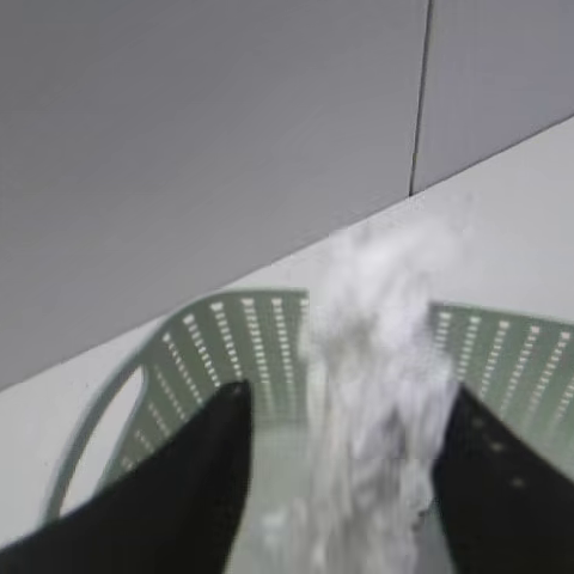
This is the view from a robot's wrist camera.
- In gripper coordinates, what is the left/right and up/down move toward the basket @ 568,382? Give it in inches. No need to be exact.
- 4 in to the right; 2 in down
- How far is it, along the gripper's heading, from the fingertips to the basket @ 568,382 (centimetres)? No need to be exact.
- 10 cm
